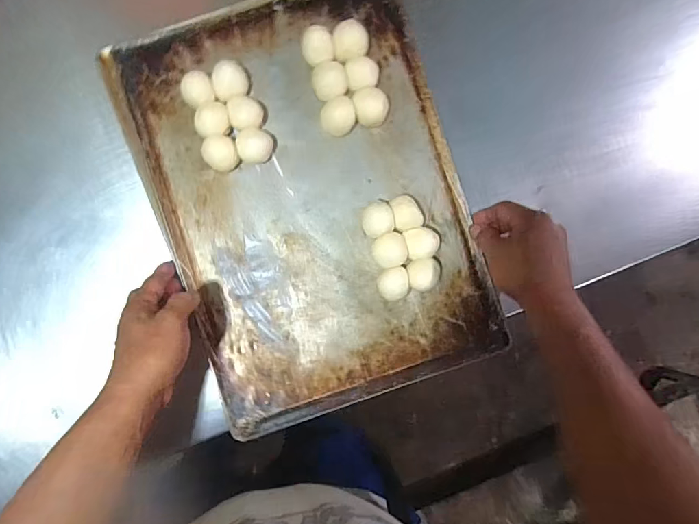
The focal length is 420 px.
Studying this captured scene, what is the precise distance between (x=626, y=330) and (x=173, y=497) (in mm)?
1404

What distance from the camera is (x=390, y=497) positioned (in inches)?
47.79

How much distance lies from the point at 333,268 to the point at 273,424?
0.185 m

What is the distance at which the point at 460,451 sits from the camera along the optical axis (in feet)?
4.190

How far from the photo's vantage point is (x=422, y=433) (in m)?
1.273

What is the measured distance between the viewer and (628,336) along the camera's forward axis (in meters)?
1.419

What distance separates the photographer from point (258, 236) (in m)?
0.470

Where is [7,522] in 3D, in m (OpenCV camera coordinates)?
(-0.233, 0.178, 0.272)

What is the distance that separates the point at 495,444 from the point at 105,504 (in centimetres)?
121.2

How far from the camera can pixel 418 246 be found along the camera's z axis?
46.6 cm

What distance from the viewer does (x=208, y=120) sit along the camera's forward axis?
0.436 metres

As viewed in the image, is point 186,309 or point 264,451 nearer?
point 186,309

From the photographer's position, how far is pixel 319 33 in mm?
450

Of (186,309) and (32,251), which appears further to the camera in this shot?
(32,251)

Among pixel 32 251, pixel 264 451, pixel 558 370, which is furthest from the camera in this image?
pixel 264 451

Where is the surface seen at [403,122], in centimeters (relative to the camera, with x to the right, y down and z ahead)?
(6.0, -15.8, 48.8)

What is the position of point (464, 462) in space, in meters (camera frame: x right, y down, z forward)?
(0.336, 0.591, 1.274)

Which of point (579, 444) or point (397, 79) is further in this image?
point (397, 79)

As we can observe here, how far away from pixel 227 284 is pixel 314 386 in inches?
5.89

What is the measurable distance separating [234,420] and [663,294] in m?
1.411

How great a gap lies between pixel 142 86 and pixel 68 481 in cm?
38.1

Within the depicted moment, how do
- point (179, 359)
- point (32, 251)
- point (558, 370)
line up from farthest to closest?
point (32, 251) → point (558, 370) → point (179, 359)

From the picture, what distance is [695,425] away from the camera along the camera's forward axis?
1350 millimetres
